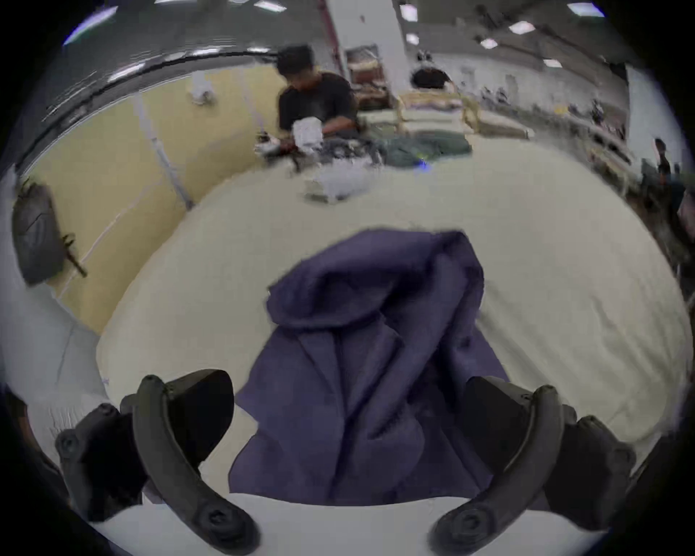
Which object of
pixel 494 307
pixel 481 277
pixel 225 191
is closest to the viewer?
pixel 481 277

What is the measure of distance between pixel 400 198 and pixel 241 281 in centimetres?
32.8

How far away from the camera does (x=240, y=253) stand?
1.253 feet

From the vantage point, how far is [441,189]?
0.361m

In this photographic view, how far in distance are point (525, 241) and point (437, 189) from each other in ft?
0.653

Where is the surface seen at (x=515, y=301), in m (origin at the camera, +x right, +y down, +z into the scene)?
(0.194, 0.027, 0.185)

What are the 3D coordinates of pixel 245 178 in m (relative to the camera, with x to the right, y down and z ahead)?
(-0.461, -0.450, 0.787)

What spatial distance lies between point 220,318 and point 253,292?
0.233 ft

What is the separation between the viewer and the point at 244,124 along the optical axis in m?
1.328

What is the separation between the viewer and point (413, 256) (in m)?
0.159

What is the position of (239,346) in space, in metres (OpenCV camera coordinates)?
(-0.144, 0.091, 0.241)

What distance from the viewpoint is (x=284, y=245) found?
13.96 inches

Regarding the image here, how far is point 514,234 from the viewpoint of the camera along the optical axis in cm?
24.6

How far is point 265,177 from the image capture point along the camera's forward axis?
0.686 meters

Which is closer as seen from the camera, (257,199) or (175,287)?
(175,287)

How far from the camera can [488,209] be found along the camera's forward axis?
295mm

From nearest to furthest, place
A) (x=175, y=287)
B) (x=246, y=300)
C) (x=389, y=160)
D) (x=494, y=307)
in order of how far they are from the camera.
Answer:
(x=494, y=307)
(x=246, y=300)
(x=175, y=287)
(x=389, y=160)

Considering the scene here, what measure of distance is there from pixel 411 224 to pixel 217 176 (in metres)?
1.562

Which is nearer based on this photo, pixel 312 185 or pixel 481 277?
pixel 481 277

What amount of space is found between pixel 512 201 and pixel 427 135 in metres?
0.376

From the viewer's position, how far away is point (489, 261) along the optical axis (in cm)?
22.9

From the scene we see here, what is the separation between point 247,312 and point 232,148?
1.691 metres

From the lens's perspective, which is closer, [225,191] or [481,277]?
[481,277]
